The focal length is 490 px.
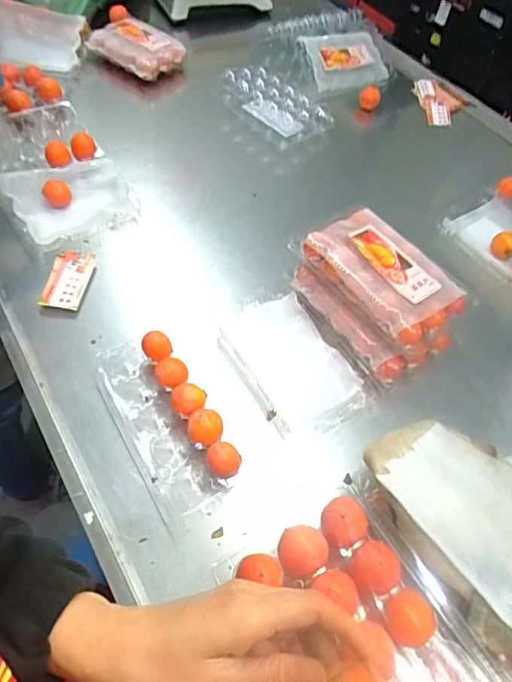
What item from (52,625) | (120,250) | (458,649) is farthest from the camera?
(120,250)

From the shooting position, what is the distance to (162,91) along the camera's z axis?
1.079 meters

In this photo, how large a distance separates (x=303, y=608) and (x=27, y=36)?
120.9 cm

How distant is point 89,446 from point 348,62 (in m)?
1.010

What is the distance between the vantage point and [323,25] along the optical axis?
1.154 metres

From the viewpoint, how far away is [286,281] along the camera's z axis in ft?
2.414

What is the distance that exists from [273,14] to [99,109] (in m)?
0.610

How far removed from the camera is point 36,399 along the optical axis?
0.615m

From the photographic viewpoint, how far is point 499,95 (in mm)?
1456

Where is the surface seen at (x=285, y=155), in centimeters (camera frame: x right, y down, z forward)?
(6.2, -38.9, 101.7)

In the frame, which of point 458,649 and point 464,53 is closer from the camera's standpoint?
point 458,649

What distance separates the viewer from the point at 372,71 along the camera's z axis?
1.105 m

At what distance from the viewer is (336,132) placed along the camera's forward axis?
1079 millimetres

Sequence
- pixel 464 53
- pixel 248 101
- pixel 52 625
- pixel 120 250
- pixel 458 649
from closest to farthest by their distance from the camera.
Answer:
pixel 52 625, pixel 458 649, pixel 120 250, pixel 248 101, pixel 464 53

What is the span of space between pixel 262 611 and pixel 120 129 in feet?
3.582

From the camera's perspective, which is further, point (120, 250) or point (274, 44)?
point (274, 44)

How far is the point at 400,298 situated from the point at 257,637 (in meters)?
0.451

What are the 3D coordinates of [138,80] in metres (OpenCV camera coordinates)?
(-0.256, -0.566, 1.054)

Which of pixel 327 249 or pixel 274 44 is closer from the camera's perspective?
pixel 327 249

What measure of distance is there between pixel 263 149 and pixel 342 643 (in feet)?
3.071

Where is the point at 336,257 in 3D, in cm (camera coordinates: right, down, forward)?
(10.8, -11.3, 65.6)

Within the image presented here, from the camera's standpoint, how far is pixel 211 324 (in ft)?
2.285

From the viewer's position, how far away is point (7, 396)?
958mm
